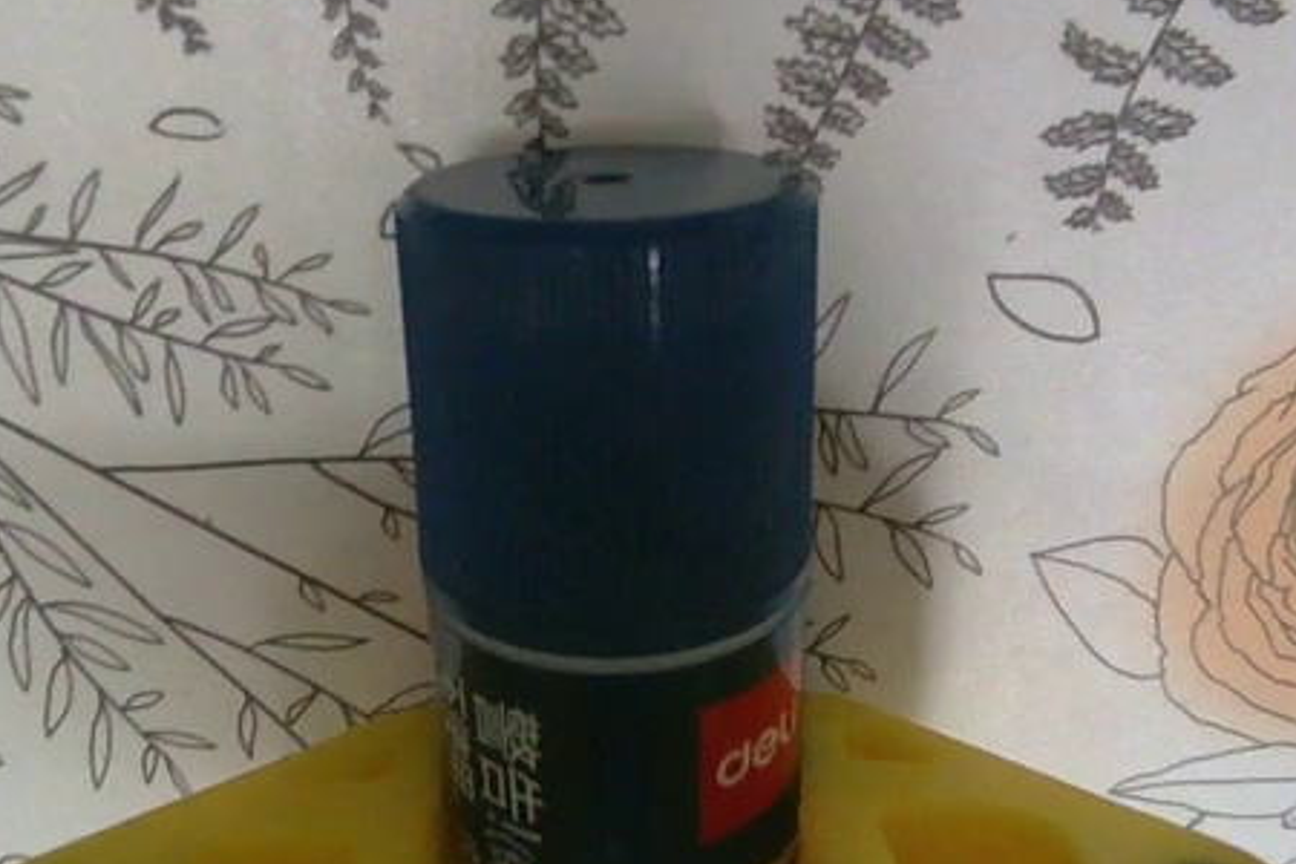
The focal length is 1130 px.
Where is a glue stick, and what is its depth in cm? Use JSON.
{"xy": [612, 519], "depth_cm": 6.4}
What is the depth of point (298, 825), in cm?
7.2
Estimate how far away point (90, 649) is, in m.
0.09
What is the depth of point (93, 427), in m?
0.09
